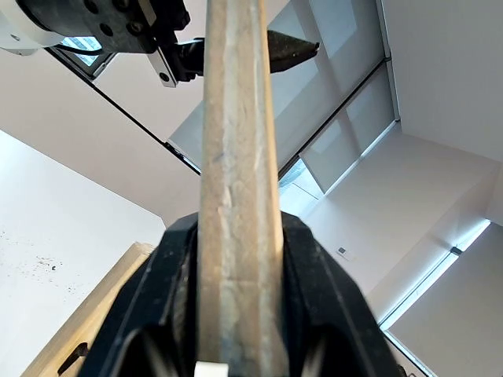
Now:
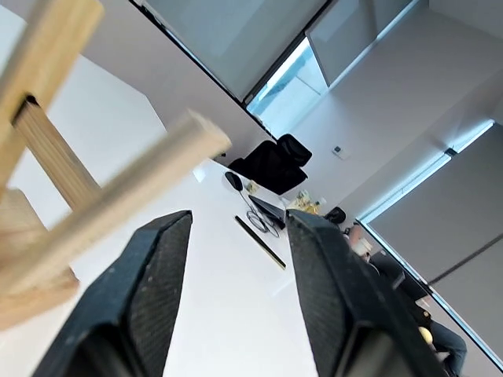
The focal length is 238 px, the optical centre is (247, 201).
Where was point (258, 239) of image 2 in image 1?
out of view
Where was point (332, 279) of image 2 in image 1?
on the gripper
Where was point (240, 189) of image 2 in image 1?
hidden
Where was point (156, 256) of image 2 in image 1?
on the gripper
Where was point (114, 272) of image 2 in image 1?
on the gripper
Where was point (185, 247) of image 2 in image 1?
on the gripper
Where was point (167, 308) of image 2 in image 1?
on the gripper
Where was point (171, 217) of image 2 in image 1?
on the gripper
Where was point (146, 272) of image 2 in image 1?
on the gripper
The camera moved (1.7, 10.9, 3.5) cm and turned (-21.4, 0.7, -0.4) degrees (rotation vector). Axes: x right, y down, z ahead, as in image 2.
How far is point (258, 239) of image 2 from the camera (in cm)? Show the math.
Match in image 1: out of view, so can't triangulate
Estimated depth: about 65.8 cm
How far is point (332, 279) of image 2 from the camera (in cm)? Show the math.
Match in image 1: it moves with the camera, so can't triangulate
Estimated depth: about 6.1 cm
